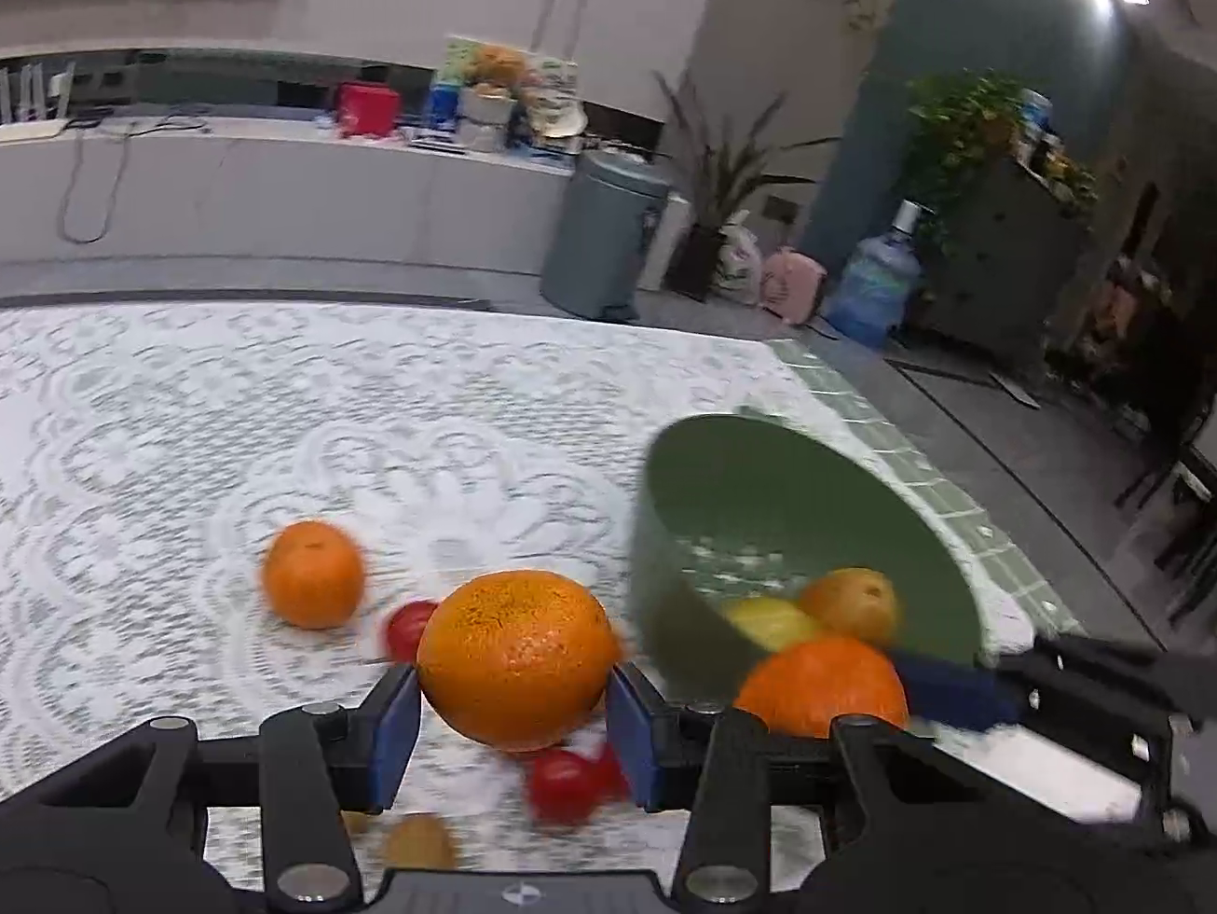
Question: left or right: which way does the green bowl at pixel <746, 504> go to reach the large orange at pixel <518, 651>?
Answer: Left

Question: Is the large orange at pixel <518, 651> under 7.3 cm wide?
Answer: Yep

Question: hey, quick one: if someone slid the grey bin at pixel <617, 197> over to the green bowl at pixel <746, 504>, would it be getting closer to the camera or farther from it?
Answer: Closer

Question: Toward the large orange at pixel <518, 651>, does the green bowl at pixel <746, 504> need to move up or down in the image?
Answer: Down

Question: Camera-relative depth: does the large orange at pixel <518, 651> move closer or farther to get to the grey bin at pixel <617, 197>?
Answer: Farther

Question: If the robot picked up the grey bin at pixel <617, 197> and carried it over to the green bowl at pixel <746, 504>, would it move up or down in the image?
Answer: Down

